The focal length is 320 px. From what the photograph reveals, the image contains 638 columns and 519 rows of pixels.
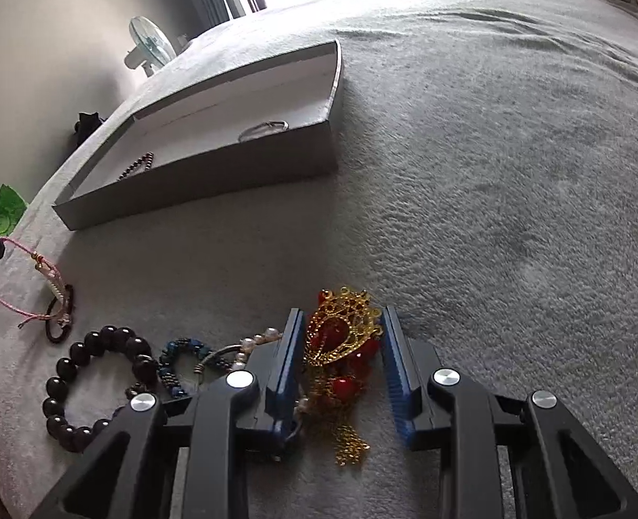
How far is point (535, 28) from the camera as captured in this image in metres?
0.28

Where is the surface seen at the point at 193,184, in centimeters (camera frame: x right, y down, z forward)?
(-8.7, -5.1, 20.7)

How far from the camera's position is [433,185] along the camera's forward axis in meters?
0.16

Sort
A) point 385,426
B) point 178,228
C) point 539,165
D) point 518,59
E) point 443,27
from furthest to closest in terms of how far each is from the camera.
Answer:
1. point 443,27
2. point 518,59
3. point 178,228
4. point 539,165
5. point 385,426

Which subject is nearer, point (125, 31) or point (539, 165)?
point (539, 165)

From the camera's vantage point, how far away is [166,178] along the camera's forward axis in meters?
0.20

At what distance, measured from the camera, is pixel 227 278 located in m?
0.17

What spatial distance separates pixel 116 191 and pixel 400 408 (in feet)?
0.80

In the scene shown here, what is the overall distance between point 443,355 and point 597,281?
77 mm

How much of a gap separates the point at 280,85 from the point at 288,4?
30.61 inches

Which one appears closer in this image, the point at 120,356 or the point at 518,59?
the point at 120,356

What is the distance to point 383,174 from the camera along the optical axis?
0.18m

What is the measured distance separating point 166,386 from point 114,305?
0.285ft

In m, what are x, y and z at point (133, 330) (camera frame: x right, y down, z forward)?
(-0.107, 0.042, 0.161)

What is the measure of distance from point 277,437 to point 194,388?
7.8 cm

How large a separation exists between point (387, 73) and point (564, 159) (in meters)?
0.19

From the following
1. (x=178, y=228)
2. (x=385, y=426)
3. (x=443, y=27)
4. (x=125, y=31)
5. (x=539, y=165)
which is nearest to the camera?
(x=385, y=426)

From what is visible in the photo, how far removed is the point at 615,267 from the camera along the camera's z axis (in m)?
0.10

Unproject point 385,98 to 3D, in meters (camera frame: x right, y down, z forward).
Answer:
(0.053, -0.131, 0.236)

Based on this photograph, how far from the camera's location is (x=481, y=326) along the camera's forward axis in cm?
11.0

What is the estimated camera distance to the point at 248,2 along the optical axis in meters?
1.96

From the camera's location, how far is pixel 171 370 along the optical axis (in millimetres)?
137

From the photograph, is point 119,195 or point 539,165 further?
point 119,195
